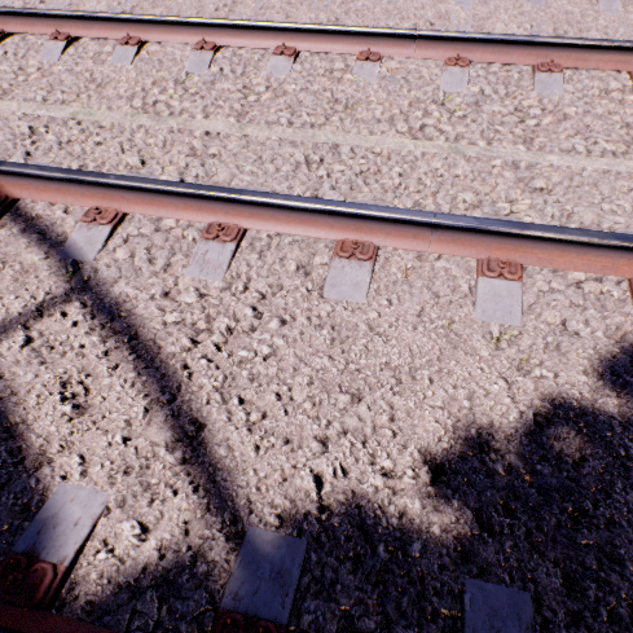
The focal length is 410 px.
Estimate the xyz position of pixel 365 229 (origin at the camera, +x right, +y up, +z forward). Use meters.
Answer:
(0.28, 0.48, 2.33)

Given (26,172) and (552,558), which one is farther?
(26,172)

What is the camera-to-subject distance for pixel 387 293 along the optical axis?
2.16 metres

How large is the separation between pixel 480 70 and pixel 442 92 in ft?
1.52

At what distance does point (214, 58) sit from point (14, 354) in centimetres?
329

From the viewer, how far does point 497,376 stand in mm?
1821

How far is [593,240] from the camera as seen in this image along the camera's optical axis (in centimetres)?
199

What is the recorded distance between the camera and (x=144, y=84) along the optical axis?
13.1 ft

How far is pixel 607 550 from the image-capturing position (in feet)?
4.49

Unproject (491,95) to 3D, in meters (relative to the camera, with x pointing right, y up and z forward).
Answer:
(1.47, 1.84, 3.43)

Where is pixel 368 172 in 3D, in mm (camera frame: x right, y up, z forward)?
(372, 994, 2907)

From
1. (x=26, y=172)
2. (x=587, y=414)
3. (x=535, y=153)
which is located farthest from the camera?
(x=535, y=153)

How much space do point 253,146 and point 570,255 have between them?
2362 millimetres

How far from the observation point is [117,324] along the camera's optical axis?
2184 millimetres

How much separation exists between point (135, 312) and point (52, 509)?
3.17 ft

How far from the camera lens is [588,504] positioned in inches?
57.6

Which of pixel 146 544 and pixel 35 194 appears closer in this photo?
pixel 146 544

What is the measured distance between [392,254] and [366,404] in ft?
3.05

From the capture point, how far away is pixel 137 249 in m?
2.51

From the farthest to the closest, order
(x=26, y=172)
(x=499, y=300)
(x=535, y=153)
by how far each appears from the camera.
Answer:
(x=535, y=153)
(x=26, y=172)
(x=499, y=300)

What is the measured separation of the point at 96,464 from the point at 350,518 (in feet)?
3.46

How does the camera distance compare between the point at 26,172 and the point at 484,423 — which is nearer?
the point at 484,423

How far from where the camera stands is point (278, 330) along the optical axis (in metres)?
2.08
